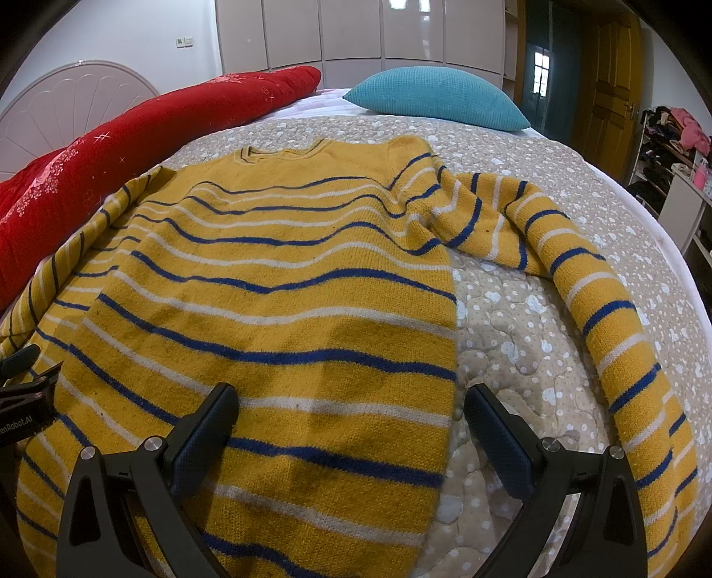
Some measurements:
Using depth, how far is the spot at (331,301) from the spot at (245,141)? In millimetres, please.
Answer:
390
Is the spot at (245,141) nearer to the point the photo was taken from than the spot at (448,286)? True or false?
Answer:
false
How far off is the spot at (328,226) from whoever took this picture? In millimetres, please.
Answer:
156
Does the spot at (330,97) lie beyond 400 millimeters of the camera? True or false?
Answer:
true
